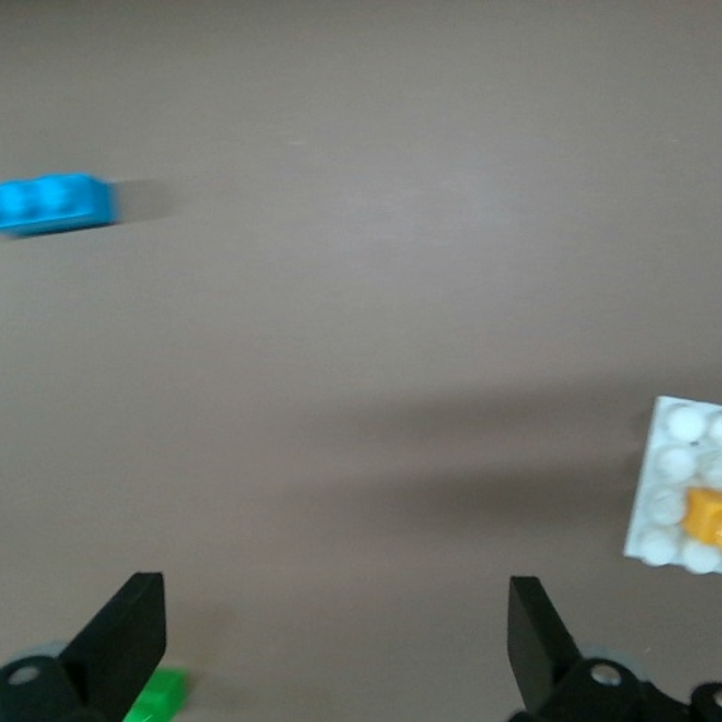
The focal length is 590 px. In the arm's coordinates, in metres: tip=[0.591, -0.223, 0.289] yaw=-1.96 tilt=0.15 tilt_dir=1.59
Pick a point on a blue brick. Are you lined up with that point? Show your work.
Blue brick: pixel (48, 203)
Spot straight below the gripper: (414, 390)
Error right in the image ≈ -0.266 m
Error up in the image ≈ 0.147 m
Image right, in the arm's axes = (cos(yaw), sin(yaw)) = (cos(-1.96), sin(-1.96)) = (-0.379, -0.925)
Image up, in the arm's axes = (-sin(yaw), cos(yaw)) = (0.925, -0.379)
Move = error right · image right + error up · image up = -0.266 · (-0.379, -0.925) + 0.147 · (0.925, -0.379) = (0.237, 0.190) m
Target = tip + move = (0.591, -0.223) + (0.237, 0.190) = (0.828, -0.033) m
Distance to move = √(0.237² + 0.190²) = 0.304 m
Lined up (within 0.02 m)? 0.304 ≥ 0.02, so no
